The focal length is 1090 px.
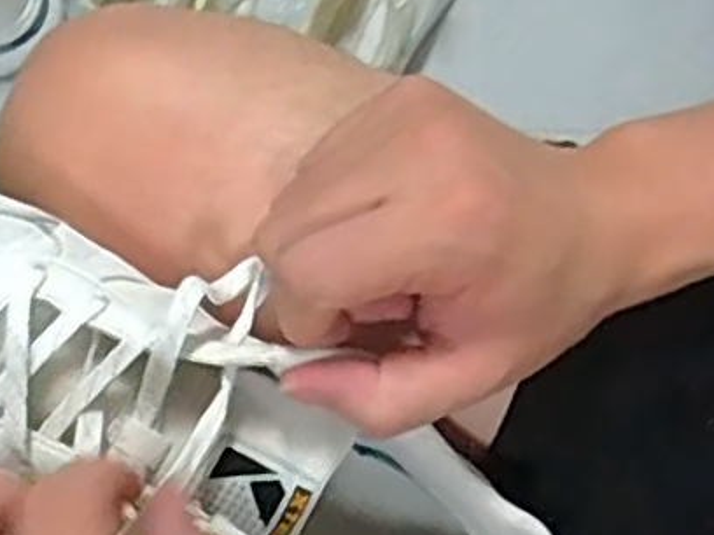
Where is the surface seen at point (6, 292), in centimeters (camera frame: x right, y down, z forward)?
(-10.6, 0.8, 32.9)

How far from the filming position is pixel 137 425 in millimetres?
341

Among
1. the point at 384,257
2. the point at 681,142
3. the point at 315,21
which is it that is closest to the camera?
the point at 384,257

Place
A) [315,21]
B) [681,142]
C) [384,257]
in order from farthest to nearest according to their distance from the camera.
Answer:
[315,21], [681,142], [384,257]

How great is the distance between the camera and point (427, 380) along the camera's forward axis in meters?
0.33

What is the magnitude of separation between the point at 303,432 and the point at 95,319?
7.6cm

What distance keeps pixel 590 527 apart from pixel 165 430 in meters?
0.18

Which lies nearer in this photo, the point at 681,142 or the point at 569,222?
the point at 569,222

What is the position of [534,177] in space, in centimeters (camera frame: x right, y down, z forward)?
(5.3, -2.7, 33.0)

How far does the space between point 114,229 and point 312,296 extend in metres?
0.12

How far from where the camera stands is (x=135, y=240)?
393mm

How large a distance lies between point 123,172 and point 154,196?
0.01 m

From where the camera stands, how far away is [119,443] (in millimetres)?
339

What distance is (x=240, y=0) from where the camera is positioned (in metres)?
0.91

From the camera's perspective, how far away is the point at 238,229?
0.39 metres

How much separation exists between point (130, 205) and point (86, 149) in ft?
0.08

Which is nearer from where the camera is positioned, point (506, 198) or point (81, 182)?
point (506, 198)

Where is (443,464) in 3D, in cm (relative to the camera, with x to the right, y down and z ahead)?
(3.0, 6.9, 38.2)

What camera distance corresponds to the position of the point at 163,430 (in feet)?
1.12

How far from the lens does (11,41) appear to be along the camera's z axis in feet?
2.77

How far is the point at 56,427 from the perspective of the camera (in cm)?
33.3

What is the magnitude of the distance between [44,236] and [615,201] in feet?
0.60
